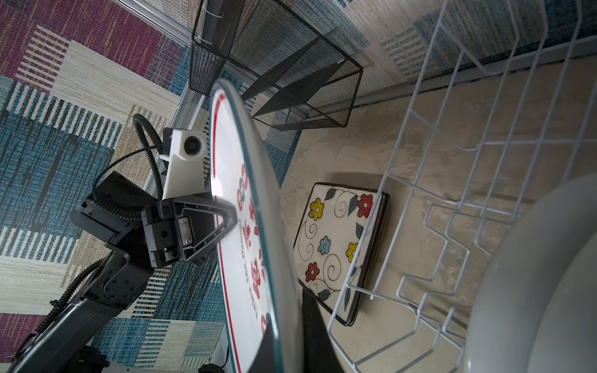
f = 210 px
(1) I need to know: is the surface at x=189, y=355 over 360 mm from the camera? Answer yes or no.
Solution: yes
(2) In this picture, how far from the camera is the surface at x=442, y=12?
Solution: 274 mm
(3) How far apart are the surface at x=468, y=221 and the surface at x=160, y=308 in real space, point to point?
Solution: 912 mm
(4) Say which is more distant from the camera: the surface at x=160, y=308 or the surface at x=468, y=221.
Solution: the surface at x=160, y=308
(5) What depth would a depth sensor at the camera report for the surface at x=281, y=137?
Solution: 835 mm
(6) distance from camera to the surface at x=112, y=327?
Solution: 677 mm
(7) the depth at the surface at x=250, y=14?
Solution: 462 mm
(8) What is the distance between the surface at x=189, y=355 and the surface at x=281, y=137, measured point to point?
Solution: 865 mm
